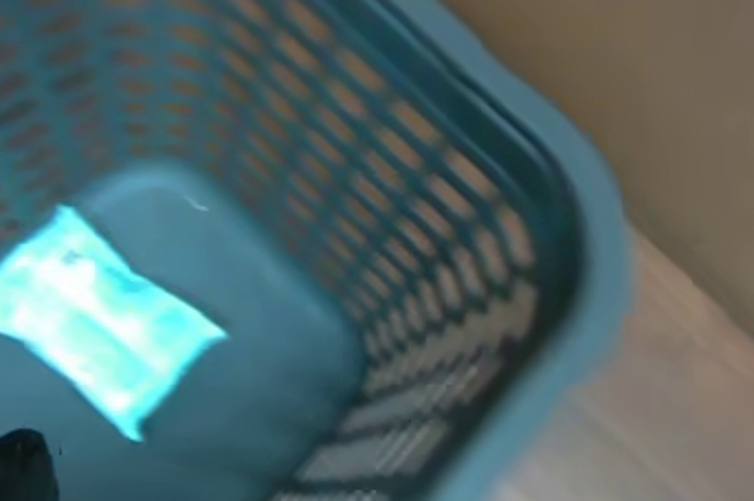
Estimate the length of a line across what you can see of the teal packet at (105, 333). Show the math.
Physical span ≈ 13.0 cm
Opposite edges: (7, 255), (171, 387)
Span in the image = √((171 - 7)² + (387 - 255)²) = 211 px
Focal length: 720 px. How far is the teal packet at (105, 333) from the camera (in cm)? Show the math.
Depth = focal length · physical span / span in the image = 720 · 13.0 / 211 = 44.4 cm
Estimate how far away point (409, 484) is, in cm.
24.6
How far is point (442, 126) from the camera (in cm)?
31.7
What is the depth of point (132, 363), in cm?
42.3
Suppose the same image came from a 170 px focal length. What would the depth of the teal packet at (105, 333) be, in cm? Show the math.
Depth = focal length · physical span / span in the image = 170 · 13.0 / 211 = 10.5 cm
